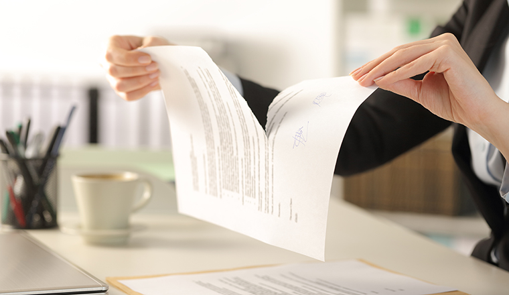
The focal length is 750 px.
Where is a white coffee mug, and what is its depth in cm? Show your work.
Position in the image: (108, 204)
Opposite edges: (86, 241), (128, 172)
Span in the image = √((128 - 86)² + (241 - 172)²) = 81 px
Actual span ≈ 10.0 cm
Distance from the camera = focal length × actual span / span in the image = 750 × 10.0 / 81 = 92.6 cm
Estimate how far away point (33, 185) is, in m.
1.001
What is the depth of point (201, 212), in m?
0.862
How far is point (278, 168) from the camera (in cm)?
74.7
